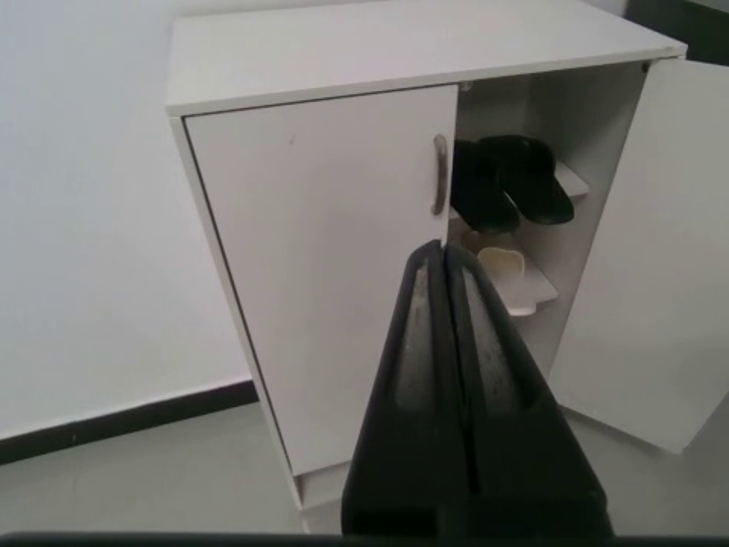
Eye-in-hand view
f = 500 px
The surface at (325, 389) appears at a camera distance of 66 cm.
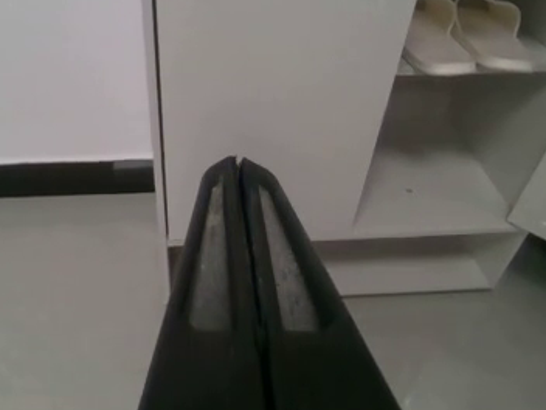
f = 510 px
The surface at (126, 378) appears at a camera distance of 65 cm.
